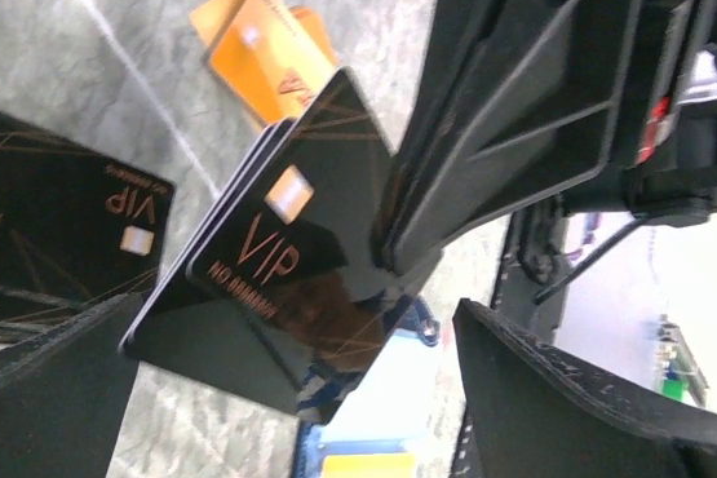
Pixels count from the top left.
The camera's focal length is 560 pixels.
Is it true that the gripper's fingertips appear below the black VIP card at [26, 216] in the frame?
yes
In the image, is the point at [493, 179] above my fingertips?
yes
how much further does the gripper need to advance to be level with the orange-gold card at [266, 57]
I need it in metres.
0.147
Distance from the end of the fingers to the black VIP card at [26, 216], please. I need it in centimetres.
9.8
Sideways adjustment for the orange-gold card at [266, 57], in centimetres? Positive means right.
-2.0
